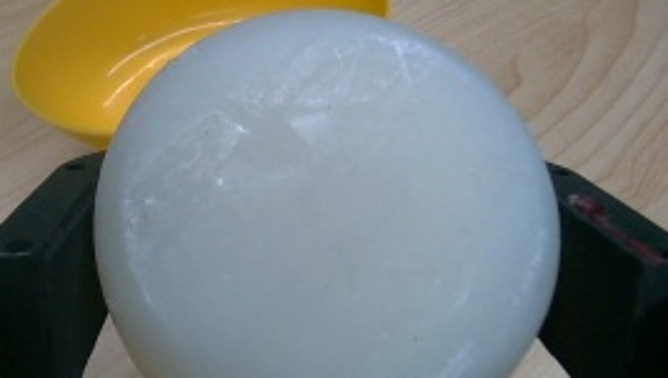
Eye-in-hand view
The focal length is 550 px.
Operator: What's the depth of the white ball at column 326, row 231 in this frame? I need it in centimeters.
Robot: 7
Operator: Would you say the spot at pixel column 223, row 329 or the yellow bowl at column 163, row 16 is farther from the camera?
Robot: yellow bowl at column 163, row 16
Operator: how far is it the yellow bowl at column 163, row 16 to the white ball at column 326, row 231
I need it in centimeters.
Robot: 15
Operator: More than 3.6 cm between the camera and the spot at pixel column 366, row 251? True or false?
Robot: true
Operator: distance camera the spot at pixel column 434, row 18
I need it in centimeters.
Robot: 27
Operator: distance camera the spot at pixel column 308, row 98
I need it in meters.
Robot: 0.07
